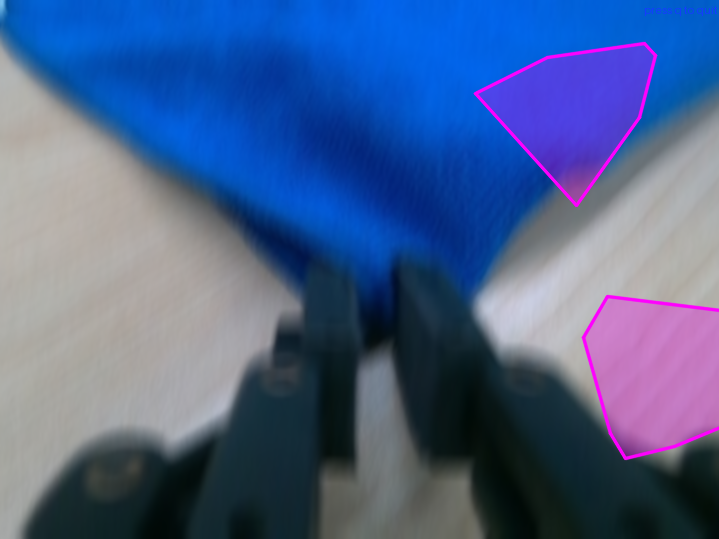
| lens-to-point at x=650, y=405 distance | 109 mm. |
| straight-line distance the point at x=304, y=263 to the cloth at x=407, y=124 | 41 mm. |
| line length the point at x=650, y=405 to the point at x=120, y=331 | 121 mm. |
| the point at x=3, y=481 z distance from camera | 98 mm. |
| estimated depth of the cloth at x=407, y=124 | 115 mm. |
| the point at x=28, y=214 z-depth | 129 mm. |
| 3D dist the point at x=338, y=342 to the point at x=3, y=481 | 83 mm. |
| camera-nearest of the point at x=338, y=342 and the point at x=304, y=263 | The point at x=338, y=342. |
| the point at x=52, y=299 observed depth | 117 mm. |
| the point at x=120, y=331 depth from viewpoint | 114 mm. |
